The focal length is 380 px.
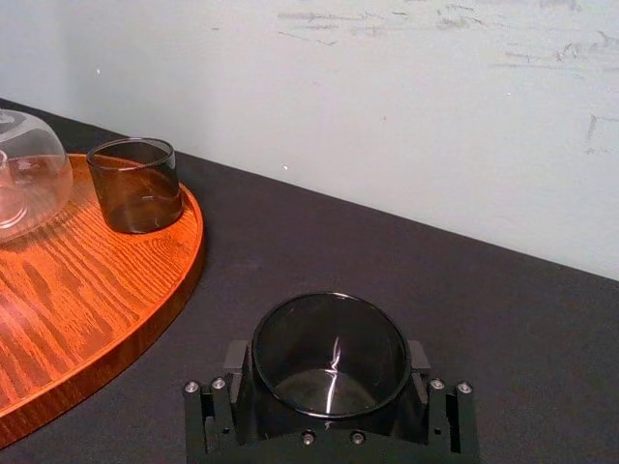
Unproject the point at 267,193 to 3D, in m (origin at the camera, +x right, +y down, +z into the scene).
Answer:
(-0.046, -0.046, 0.395)

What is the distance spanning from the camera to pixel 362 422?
0.150 meters

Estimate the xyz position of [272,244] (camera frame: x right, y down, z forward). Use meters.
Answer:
(-0.033, 0.005, 0.319)

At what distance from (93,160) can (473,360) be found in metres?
0.311

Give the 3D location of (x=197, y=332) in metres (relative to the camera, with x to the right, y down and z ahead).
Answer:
(-0.071, 0.059, 0.236)

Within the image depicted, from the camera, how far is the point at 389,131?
345mm

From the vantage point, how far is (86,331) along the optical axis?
0.227m

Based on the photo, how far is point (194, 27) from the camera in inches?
15.53

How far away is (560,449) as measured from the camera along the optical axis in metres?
0.183

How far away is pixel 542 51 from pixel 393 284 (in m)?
0.195

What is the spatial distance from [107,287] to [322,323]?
0.527 feet

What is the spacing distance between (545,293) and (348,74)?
0.793ft

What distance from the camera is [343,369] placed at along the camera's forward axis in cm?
20.0

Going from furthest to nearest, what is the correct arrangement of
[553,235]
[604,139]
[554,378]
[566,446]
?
1. [553,235]
2. [604,139]
3. [554,378]
4. [566,446]

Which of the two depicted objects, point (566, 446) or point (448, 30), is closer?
point (566, 446)

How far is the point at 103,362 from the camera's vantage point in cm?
19.7

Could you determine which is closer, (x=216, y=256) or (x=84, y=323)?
(x=84, y=323)

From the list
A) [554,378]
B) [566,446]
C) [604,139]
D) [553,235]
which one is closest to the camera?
[566,446]

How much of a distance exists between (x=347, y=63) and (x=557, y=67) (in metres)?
0.161

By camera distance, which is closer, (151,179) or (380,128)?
(151,179)

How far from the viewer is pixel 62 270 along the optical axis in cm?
27.4

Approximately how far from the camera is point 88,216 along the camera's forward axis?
33.6 cm

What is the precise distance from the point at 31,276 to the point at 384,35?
0.325 meters
